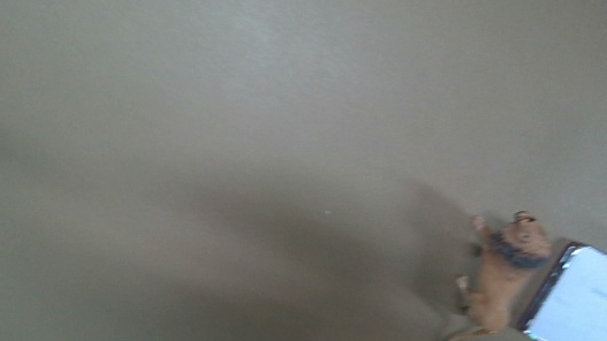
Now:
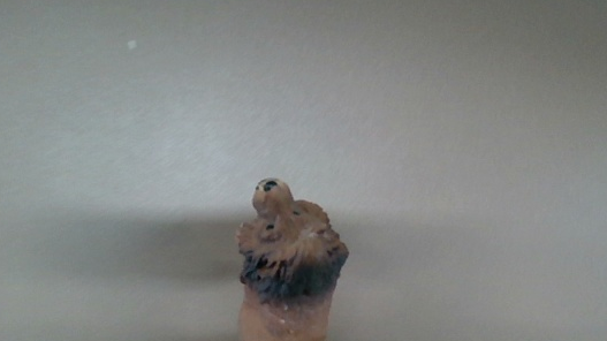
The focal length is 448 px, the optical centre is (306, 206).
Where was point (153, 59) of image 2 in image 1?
out of view
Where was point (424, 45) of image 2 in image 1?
out of view
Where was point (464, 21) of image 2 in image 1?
out of view
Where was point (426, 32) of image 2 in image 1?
out of view
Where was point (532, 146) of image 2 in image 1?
out of view
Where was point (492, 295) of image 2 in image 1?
[328, 22]
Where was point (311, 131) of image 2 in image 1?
out of view
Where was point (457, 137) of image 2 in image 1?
out of view
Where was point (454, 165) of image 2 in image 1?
out of view
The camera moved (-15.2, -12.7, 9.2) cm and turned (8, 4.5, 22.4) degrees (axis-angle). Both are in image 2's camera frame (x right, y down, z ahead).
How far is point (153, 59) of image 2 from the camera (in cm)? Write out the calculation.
Match in image 1: out of view, so can't triangulate
Depth ≈ 21.3 cm
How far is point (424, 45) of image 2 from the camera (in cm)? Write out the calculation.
Match in image 1: out of view, so can't triangulate
Depth ≈ 23.2 cm
